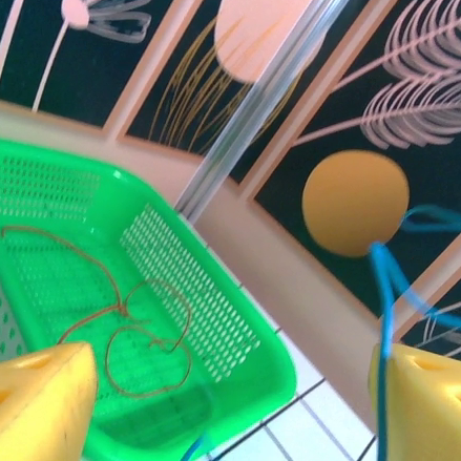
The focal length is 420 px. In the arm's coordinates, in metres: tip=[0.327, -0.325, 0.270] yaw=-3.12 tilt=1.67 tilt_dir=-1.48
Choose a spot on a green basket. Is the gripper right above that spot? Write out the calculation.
Green basket: pixel (239, 325)
Where the gripper would land: below the image
Offset right in the image: about 0.126 m
Offset up in the image: about 0.318 m
Image right, in the arm's axes = (cos(yaw), sin(yaw)) = (cos(-3.12), sin(-3.12)) = (-1.000, -0.022)
Image up, in the arm's axes = (-sin(yaw), cos(yaw)) = (0.022, -1.000)
Move = offset right * image right + offset up * image up = 0.126 * (-1.000, -0.022) + 0.318 * (0.022, -1.000) = (-0.119, -0.321) m
Target = tip + move = (0.327, -0.325) + (-0.119, -0.321) = (0.208, -0.646) m
Distance to move = sqrt((-0.119)^2 + (-0.321)^2) = 0.342 m
Lined up (within 0.02 m)? 0.342 >= 0.02, so no
